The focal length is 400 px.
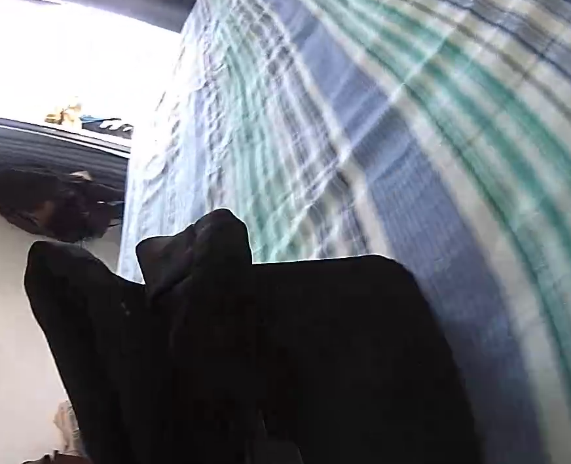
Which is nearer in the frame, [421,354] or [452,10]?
[421,354]

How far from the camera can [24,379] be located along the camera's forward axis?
1.865m

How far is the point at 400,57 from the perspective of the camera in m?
0.282

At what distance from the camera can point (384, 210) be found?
0.819ft

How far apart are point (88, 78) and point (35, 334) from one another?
84.51 inches

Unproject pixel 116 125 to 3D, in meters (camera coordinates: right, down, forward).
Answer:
(-1.422, -0.983, 3.237)

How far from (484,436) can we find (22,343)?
2.543 metres

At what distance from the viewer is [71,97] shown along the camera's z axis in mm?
3012

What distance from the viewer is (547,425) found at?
0.385 ft

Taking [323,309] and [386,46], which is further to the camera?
[386,46]

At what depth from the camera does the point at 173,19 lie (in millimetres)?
2139

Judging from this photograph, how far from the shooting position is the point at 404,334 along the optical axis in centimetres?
18.4

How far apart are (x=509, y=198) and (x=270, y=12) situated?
0.591 metres

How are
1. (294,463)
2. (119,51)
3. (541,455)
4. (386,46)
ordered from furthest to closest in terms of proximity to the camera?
1. (119,51)
2. (386,46)
3. (541,455)
4. (294,463)

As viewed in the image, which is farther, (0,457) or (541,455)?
(0,457)

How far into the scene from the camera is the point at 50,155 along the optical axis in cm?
261.3

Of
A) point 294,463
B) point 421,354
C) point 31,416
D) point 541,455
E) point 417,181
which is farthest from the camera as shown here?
point 31,416

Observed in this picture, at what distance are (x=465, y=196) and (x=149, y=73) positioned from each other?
3.330 meters

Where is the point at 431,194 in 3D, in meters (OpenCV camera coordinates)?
(0.082, -0.023, 0.218)

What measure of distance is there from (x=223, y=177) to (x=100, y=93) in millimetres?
3134

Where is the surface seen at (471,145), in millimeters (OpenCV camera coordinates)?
(101, -49, 199)

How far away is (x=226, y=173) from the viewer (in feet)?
1.871

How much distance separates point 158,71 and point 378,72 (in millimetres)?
3097
